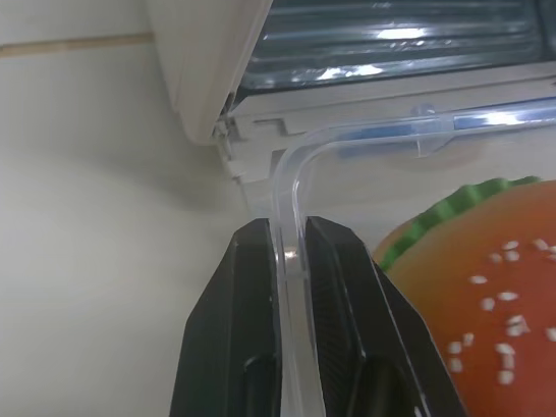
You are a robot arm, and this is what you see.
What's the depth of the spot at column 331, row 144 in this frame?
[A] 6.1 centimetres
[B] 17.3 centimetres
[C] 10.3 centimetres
[C] 10.3 centimetres
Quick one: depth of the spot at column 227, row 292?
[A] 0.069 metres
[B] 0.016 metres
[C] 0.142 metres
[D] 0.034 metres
[A] 0.069 metres
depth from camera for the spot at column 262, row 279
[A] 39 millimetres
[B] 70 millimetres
[B] 70 millimetres
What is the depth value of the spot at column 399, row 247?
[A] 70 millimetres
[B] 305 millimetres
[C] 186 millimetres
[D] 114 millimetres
[D] 114 millimetres
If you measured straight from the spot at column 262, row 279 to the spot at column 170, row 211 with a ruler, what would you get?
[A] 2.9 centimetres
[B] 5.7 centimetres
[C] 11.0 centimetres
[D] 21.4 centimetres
[C] 11.0 centimetres
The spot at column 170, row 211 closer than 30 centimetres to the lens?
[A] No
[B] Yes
[B] Yes
